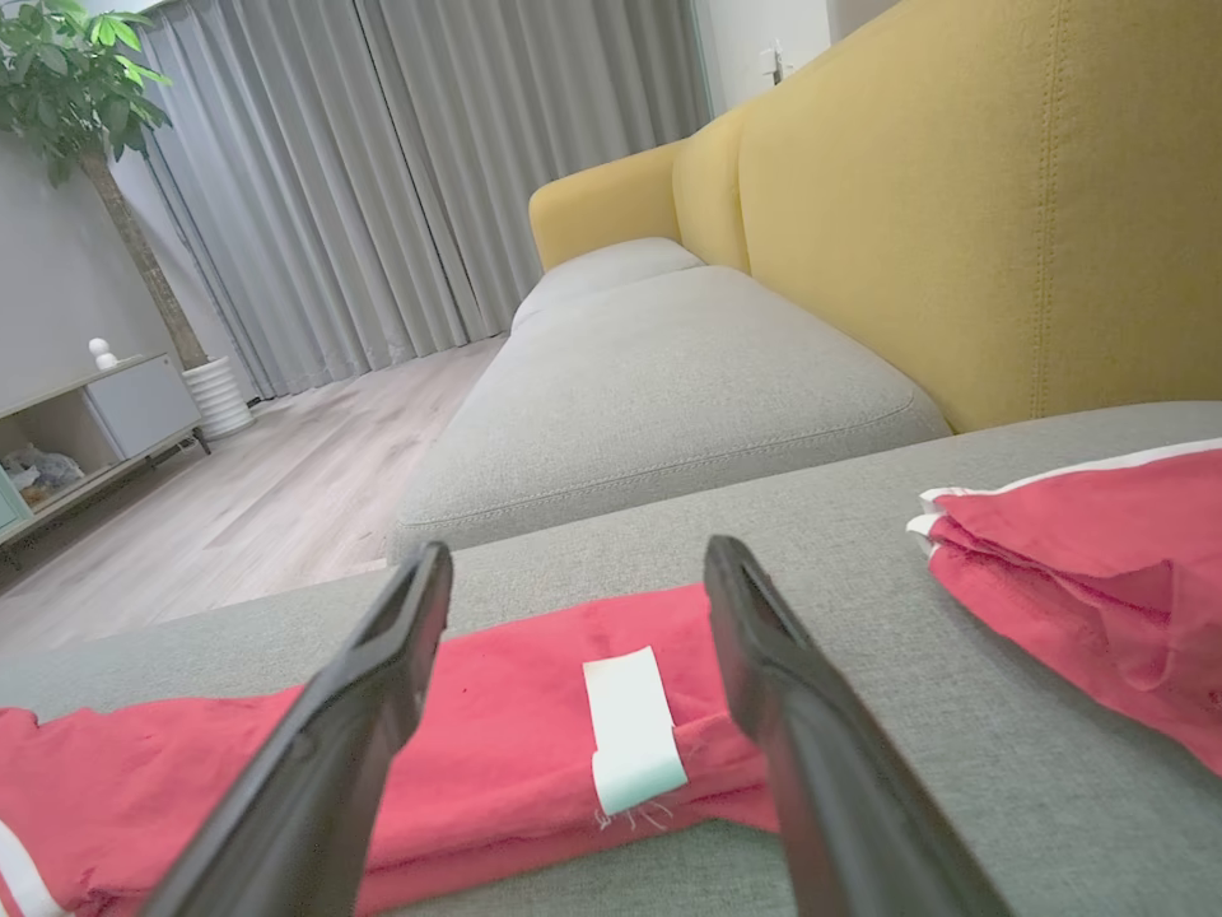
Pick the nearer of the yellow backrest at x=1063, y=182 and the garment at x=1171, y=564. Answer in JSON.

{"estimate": "garment"}

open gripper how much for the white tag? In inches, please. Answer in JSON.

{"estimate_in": 1.0}

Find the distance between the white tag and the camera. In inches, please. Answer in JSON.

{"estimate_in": 7.1}

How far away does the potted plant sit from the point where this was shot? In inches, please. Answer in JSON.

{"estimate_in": 96.2}

